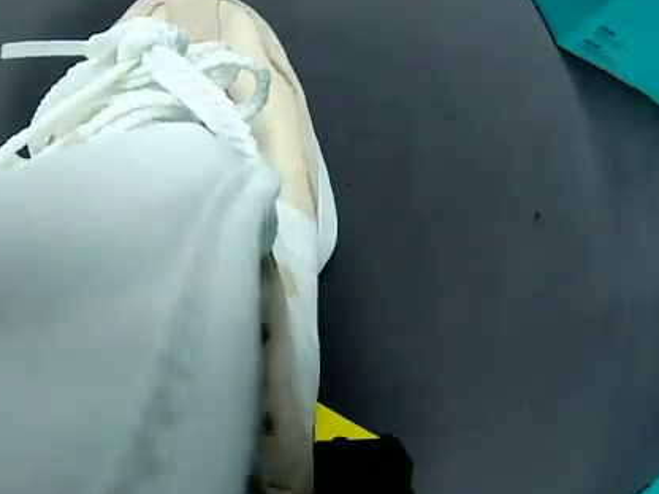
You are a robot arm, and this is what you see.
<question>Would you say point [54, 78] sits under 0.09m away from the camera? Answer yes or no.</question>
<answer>No.</answer>
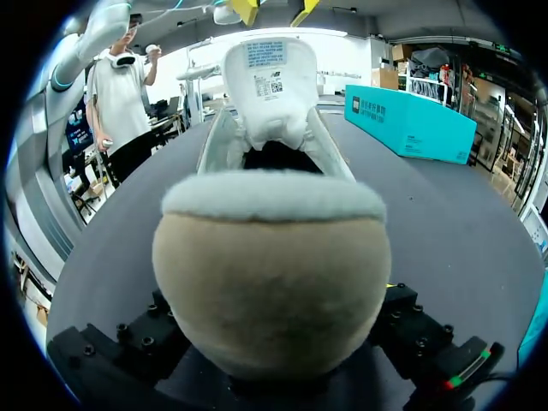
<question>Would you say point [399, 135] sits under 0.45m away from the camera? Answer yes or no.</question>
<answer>Yes.</answer>
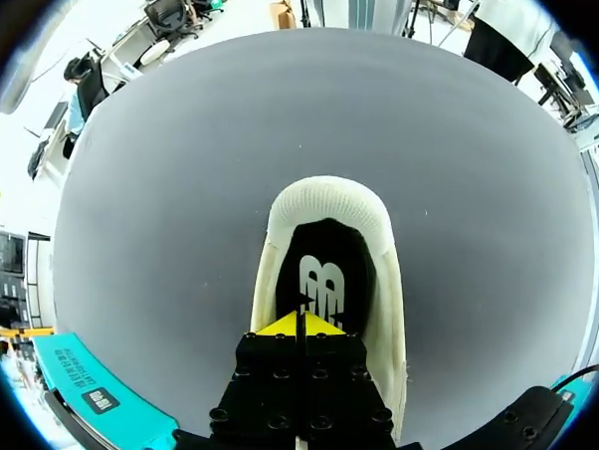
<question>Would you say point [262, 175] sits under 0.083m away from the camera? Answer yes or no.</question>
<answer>No.</answer>
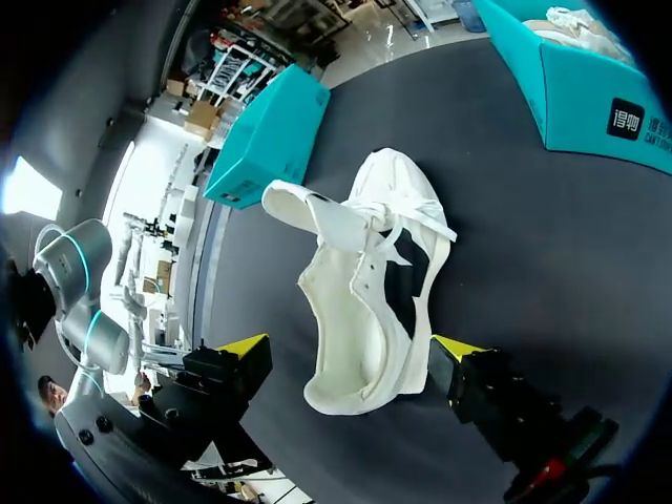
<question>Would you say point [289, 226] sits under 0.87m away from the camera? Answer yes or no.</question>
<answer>Yes.</answer>
